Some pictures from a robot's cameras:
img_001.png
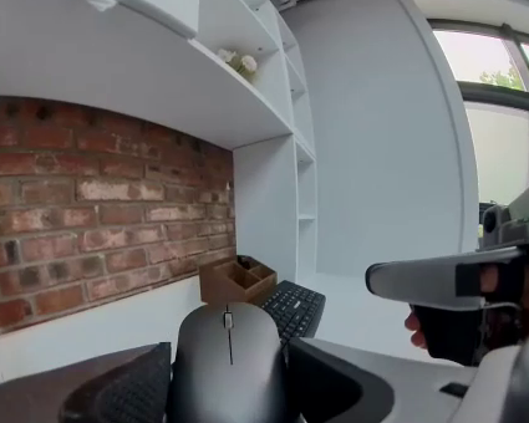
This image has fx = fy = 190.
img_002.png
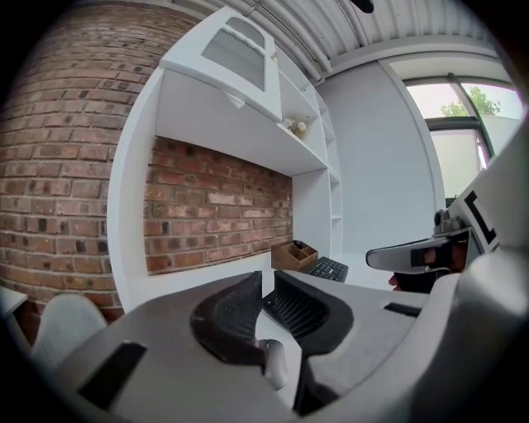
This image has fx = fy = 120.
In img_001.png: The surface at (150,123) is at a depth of 468 millimetres.
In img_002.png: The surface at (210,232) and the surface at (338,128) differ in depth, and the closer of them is the surface at (210,232).
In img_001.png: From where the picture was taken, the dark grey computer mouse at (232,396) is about 56 millimetres away.
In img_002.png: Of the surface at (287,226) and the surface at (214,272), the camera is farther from the surface at (287,226).
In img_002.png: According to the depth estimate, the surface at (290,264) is 509 millimetres from the camera.
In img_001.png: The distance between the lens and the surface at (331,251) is 808 millimetres.
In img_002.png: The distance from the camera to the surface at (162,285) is 276 millimetres.
